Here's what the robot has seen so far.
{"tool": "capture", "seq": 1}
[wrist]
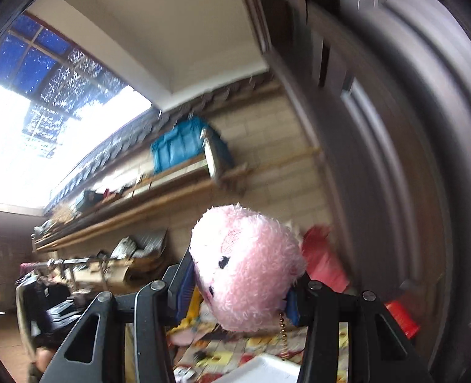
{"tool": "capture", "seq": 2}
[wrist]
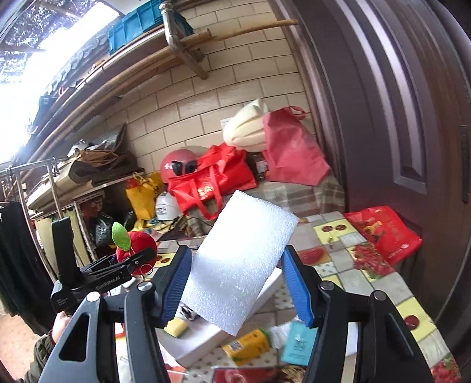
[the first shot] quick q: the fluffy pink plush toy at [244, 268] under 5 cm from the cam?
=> No
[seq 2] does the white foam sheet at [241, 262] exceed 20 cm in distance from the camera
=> No
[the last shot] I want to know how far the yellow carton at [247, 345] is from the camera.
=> Depth: 21.2 cm.
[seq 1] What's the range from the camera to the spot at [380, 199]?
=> It's about 73.2 cm away.
